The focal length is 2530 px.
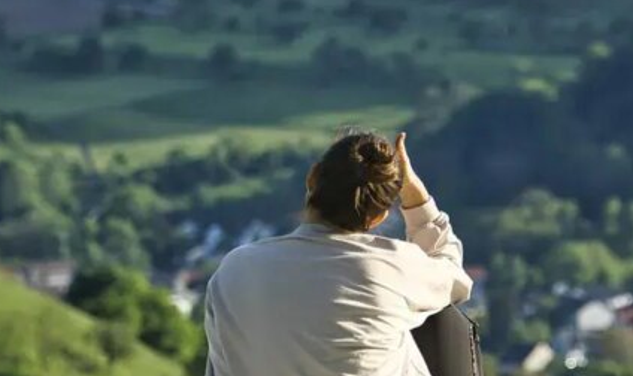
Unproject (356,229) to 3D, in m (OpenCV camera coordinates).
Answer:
(0.08, 0.08, 5.05)

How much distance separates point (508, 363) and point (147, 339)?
83.5 ft

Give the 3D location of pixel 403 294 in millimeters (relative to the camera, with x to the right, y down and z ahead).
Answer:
(174, 213, 5060)

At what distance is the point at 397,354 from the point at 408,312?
87mm

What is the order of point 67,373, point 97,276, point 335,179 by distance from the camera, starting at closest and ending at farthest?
point 335,179, point 67,373, point 97,276

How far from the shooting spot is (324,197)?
5002 mm

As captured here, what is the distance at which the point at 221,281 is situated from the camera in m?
5.08

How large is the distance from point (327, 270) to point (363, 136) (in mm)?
285

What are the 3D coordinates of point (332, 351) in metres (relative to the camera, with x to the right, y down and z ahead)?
(0.03, 0.32, 5.01)

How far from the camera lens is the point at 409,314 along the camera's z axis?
5096 mm

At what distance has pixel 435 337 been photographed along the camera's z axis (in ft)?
17.6

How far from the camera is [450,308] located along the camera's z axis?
5.40 meters

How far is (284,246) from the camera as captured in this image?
5036 millimetres

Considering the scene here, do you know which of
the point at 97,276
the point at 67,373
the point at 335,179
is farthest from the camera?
the point at 97,276

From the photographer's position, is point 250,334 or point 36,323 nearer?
point 250,334

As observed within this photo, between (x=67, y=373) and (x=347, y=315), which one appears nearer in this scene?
(x=347, y=315)

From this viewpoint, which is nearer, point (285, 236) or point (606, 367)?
point (285, 236)

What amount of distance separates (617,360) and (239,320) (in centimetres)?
7267

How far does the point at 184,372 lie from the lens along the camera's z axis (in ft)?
163

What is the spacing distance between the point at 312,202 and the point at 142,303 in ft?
170

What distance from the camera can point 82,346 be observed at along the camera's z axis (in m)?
50.9

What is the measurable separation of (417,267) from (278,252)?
11.3 inches

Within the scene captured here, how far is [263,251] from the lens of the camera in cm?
506
